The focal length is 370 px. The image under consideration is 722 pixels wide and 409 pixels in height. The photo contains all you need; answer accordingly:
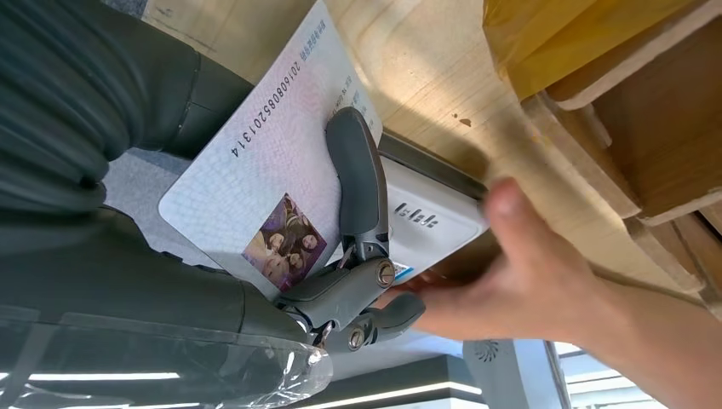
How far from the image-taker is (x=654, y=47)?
0.206 feet

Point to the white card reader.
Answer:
[426,221]

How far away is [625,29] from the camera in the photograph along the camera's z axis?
66 millimetres

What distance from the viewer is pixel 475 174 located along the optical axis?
0.191 meters

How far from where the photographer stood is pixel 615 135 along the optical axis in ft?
0.290

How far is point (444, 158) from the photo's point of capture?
18.3 centimetres

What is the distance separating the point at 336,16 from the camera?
13.2cm

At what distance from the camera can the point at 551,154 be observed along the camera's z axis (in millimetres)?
177

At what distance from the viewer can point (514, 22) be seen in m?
0.090
